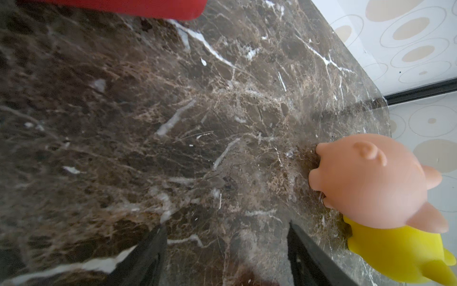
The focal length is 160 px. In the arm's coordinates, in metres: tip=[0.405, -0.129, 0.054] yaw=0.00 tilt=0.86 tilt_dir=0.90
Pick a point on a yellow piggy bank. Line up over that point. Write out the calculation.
Yellow piggy bank: at (395, 253)
Spot straight below the gripper: (196, 217)
Offset right in the image ≈ 0.274 m
Offset up in the image ≈ -0.073 m
Image right, in the arm's axes = (cos(yaw), sin(yaw)) = (cos(0.00), sin(0.00)) = (1.000, 0.000)
Image up, in the arm's axes = (-sin(yaw), cos(yaw)) = (0.000, 1.000)
Move = offset right × image right + offset up × image up = 0.274 × (1.000, 0.000) + (-0.073) × (0.000, 1.000) = (0.274, -0.073) m
New position = tip + move = (0.405, -0.129) + (0.274, -0.073) = (0.679, -0.202) m
Distance to move = √(0.274² + (-0.073)²) = 0.284 m
Lined up already (within 0.02 m)? 0.284 ≥ 0.02, so no
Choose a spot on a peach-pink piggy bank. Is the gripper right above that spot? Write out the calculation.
Peach-pink piggy bank: at (370, 182)
Spot straight below the gripper: (196, 217)
Offset right in the image ≈ 0.171 m
Offset up in the image ≈ 0.022 m
Image right, in the arm's axes = (cos(yaw), sin(yaw)) = (cos(0.00), sin(0.00)) = (1.000, 0.000)
Image up, in the arm's axes = (-sin(yaw), cos(yaw)) = (0.000, 1.000)
Move = offset right × image right + offset up × image up = 0.171 × (1.000, 0.000) + 0.022 × (0.000, 1.000) = (0.171, 0.022) m
New position = tip + move = (0.405, -0.129) + (0.171, 0.022) = (0.576, -0.107) m
Distance to move = √(0.171² + 0.022²) = 0.172 m
Lined up (within 0.02 m)? 0.172 ≥ 0.02, so no
